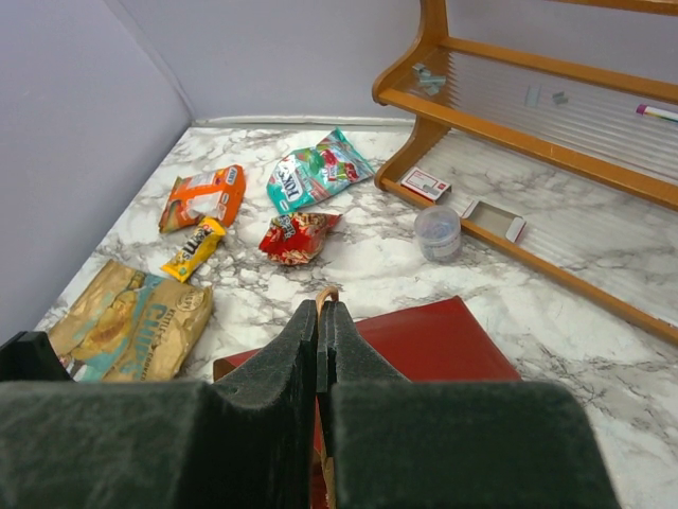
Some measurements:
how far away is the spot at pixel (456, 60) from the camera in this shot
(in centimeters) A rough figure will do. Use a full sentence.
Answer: The estimated depth of the spot at pixel (456, 60) from the camera is 55cm.
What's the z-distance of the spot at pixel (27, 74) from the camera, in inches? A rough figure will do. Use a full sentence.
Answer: The range from the camera to the spot at pixel (27, 74) is 27in.
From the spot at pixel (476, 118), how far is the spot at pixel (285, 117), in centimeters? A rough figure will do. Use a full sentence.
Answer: Measured point to point, the spot at pixel (476, 118) and the spot at pixel (285, 117) are 50cm apart.
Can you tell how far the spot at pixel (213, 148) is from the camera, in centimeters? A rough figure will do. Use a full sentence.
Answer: The spot at pixel (213, 148) has a depth from the camera of 89cm.
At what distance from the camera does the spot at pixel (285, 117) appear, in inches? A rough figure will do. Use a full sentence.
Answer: The spot at pixel (285, 117) sits 34in from the camera.
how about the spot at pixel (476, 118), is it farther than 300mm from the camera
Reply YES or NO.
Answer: YES
